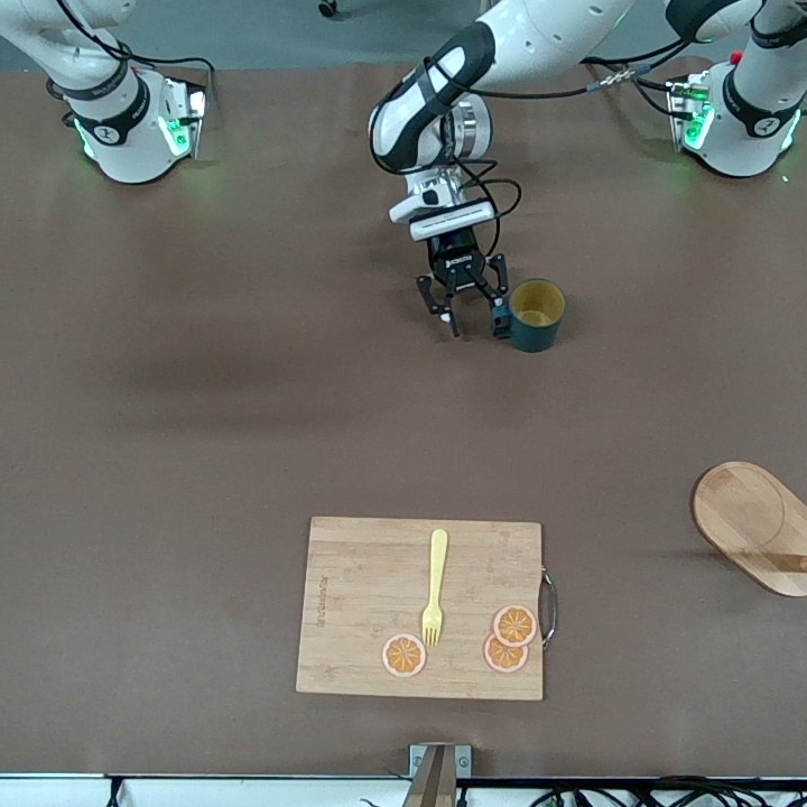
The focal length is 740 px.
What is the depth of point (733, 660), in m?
0.997
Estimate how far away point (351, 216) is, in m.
1.260
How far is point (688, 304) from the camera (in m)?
1.192
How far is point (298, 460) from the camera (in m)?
1.112
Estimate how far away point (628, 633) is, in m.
1.015
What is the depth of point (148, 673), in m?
1.008
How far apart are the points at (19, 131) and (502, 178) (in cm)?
87.8
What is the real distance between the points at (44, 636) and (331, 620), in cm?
40.2
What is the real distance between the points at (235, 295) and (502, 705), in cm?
74.8
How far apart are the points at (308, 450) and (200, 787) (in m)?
0.472
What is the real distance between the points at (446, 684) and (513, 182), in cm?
82.2
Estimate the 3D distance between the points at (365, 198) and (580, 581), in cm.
72.1
